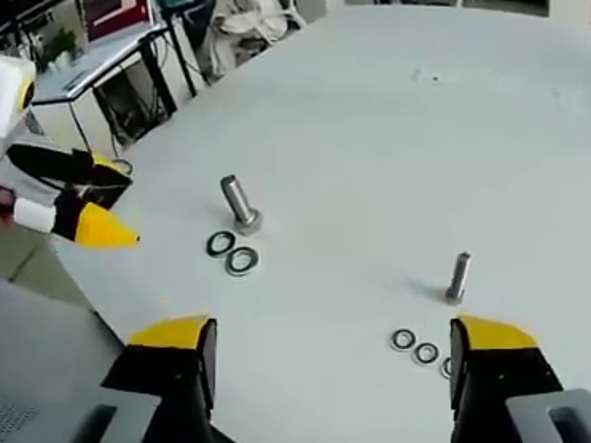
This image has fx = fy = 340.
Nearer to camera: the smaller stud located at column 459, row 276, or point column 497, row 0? The smaller stud located at column 459, row 276.
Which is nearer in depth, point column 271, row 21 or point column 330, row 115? Point column 330, row 115.
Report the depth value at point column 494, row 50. Around 0.564 metres.
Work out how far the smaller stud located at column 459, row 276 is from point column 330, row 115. Around 0.352 metres.
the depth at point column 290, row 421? Around 0.225 metres.
